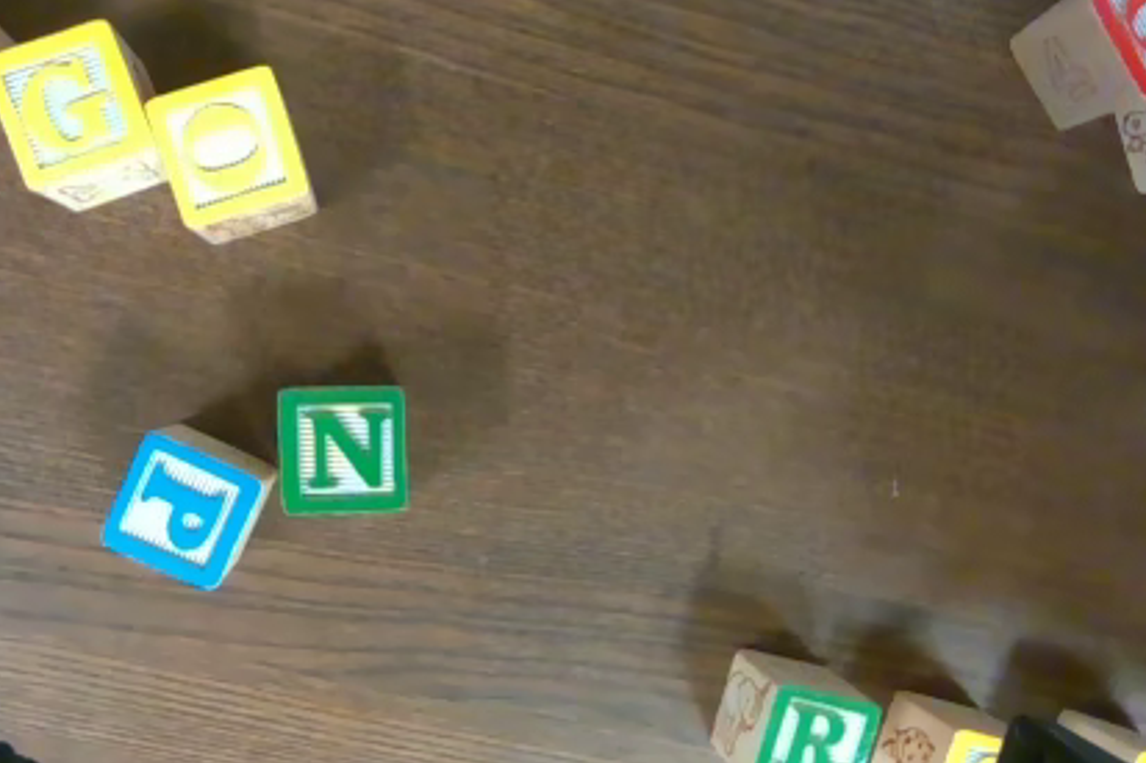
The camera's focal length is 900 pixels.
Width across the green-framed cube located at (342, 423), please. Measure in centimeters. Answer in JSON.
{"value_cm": 3.0}
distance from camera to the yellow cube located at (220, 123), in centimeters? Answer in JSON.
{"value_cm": 20.6}
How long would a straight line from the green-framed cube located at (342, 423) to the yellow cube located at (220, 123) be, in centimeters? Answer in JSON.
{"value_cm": 7.4}
